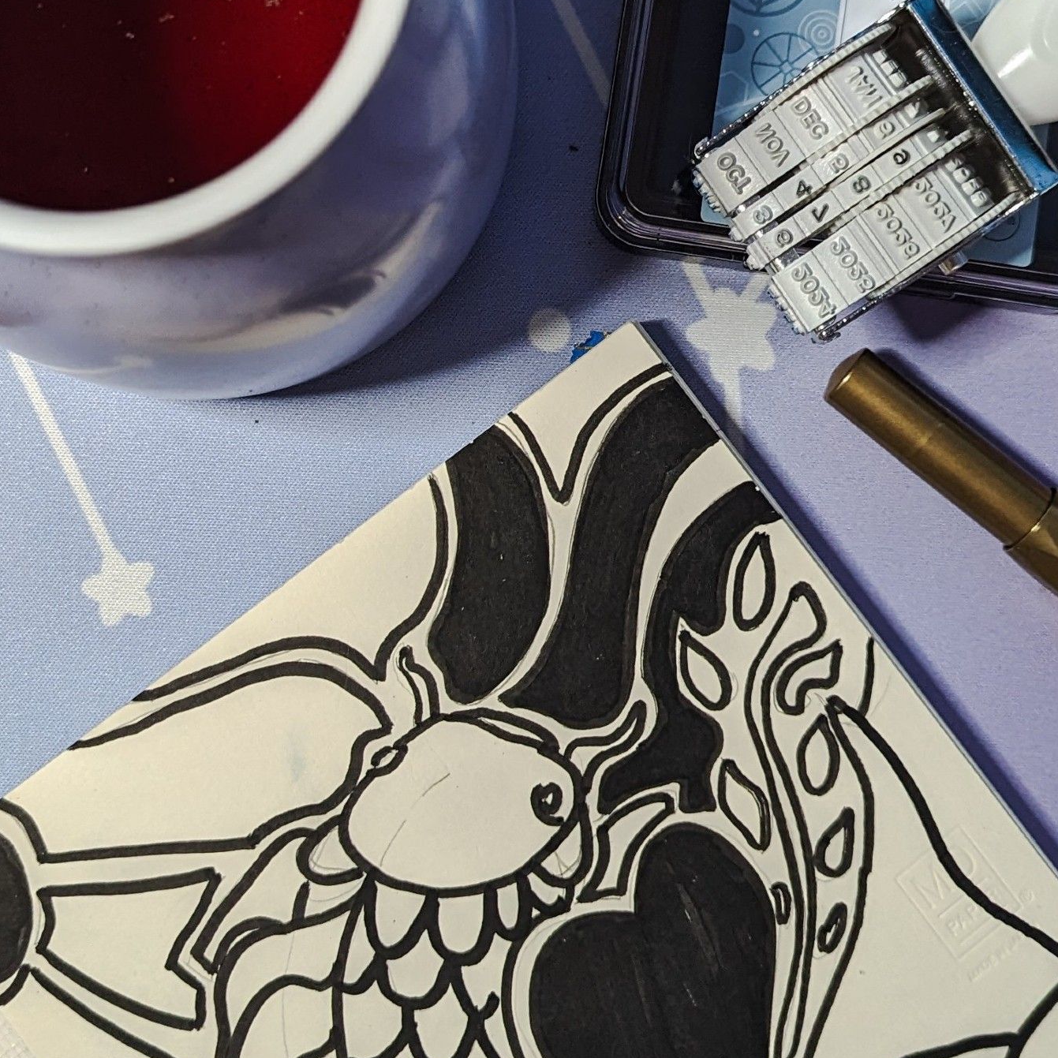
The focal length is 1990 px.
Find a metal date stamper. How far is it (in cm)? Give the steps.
Location: (872, 166)
Edges: (746, 254), (992, 84)
Size in the image = sqrt((992 - 746)^2 + (254 - 84)^2) = 299 px
Physical size: about 3.9 cm
Depth = focal length * physical size / size in the image = 1990 * 3.9 / 299 = 26.0 cm
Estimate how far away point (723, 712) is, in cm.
28.0
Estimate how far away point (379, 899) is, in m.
0.277
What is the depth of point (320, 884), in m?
0.277
